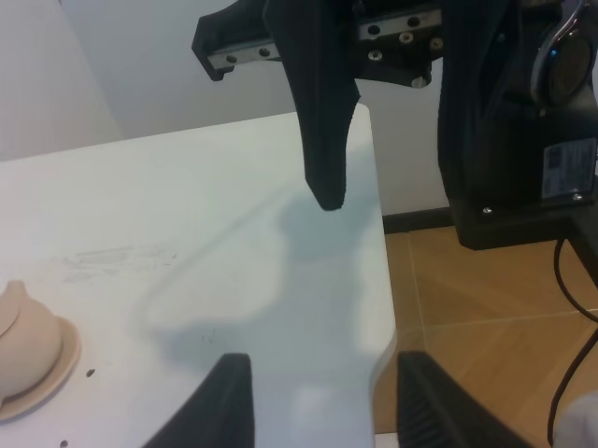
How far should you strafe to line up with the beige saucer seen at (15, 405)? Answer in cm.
It comes to 21 cm left.
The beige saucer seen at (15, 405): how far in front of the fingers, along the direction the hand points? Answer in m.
Estimated 0.22 m.
